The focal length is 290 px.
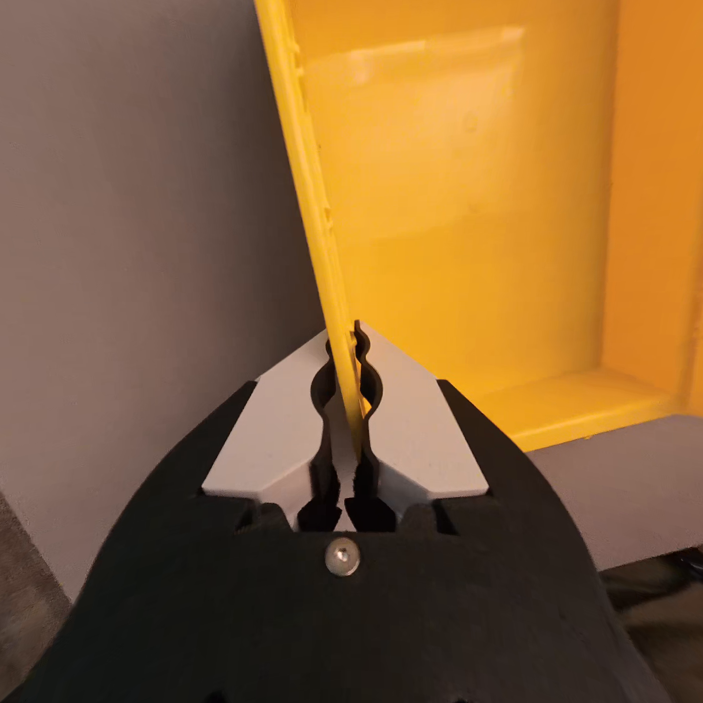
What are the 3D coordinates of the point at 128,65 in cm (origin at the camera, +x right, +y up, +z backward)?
(-11.2, 14.4, -14.8)

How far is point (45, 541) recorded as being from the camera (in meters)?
0.21

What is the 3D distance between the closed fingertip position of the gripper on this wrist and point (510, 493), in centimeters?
10.6

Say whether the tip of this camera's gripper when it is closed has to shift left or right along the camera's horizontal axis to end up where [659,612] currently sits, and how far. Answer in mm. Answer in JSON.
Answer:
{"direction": "right", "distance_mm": 338}

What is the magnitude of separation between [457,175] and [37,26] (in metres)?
0.22

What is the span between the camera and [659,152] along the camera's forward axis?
0.16 meters

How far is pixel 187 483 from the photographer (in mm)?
66

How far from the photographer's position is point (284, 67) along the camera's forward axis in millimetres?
81

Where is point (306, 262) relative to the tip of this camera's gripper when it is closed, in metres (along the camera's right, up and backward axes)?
(-0.028, 0.041, -0.031)

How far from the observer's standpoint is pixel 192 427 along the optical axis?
0.667 feet

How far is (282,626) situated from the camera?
0.140 feet

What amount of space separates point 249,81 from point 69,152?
10.2cm

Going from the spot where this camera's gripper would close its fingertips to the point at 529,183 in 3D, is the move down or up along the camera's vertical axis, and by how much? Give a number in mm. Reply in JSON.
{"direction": "up", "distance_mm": 90}

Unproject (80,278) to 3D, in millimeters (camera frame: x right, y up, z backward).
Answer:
(-157, 42, -171)

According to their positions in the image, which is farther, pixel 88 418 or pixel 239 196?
pixel 88 418

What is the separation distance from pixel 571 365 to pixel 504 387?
2.08 inches

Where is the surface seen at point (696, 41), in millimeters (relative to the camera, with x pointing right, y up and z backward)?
(166, 149, -142)

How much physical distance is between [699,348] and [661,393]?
0.03 meters

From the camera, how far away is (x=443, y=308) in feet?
0.65

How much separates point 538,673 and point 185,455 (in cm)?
7.5

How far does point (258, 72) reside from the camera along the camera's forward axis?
155 millimetres

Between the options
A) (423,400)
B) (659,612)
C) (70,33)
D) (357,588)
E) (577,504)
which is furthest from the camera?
(659,612)

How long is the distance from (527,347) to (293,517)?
0.662ft

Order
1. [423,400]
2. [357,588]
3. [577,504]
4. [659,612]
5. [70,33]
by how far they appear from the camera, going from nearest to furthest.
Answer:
[357,588], [423,400], [70,33], [577,504], [659,612]

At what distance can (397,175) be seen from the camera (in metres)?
0.17

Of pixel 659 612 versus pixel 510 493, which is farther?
pixel 659 612
